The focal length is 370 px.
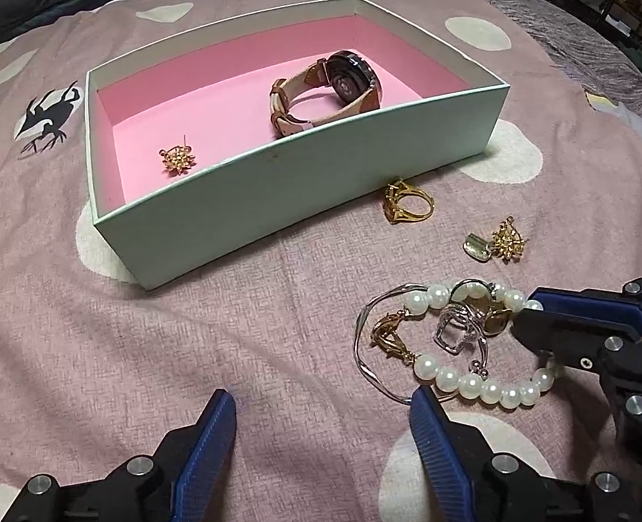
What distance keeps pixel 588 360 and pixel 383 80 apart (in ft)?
0.716

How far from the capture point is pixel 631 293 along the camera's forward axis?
0.344 feet

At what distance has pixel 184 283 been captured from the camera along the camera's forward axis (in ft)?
0.496

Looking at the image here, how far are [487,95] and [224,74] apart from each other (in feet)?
0.579

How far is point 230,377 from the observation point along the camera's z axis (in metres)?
0.123

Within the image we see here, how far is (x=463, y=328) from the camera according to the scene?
0.466 ft

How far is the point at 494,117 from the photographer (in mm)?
175

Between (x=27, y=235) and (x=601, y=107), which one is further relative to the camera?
(x=601, y=107)

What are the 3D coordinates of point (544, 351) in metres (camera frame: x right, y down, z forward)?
(0.097, 0.037, 0.136)

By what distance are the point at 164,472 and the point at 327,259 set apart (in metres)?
0.108

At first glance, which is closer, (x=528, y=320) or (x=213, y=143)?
(x=528, y=320)

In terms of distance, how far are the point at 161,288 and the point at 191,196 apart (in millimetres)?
49

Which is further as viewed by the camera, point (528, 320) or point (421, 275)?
point (421, 275)

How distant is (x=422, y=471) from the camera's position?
10.7 cm

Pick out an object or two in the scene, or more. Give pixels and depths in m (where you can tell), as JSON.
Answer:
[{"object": "gold ring", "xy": [407, 202]}, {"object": "gold earring", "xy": [175, 158], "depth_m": 0.188}, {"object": "watch", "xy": [325, 94], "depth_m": 0.228}, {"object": "mint box", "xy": [325, 189], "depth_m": 0.158}, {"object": "pearl bracelet", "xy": [474, 382]}]

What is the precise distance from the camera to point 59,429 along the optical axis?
0.108 m

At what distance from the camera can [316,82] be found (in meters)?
0.215

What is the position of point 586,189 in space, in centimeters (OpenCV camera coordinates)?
(16.6, -5.0, 18.6)
